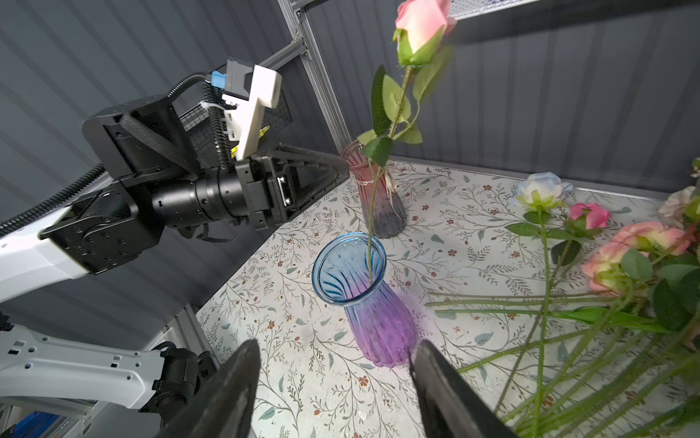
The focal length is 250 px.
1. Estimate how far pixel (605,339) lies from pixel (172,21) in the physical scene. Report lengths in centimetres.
95.2
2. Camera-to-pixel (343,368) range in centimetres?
44.2
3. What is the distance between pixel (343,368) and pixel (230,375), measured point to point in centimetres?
42.9
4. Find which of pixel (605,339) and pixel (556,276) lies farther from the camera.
pixel (556,276)
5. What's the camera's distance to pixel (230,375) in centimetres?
7.3
